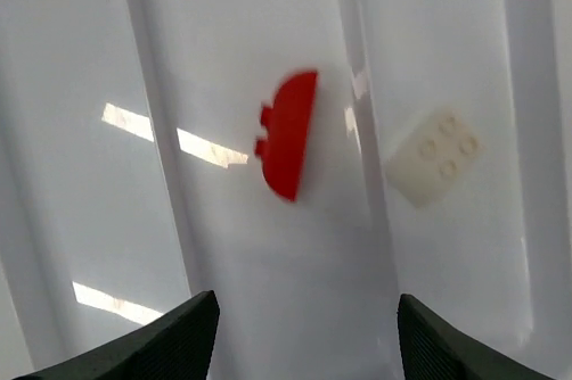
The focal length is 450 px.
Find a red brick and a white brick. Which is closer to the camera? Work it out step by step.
Red brick: at (287, 134), depth ≈ 21.1 cm
White brick: at (435, 157), depth ≈ 25.1 cm
Compare the depths: 21.1 < 25.1
Closer to the camera: red brick
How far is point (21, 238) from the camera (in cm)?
23.2
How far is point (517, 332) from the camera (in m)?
0.28
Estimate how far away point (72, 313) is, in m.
0.24
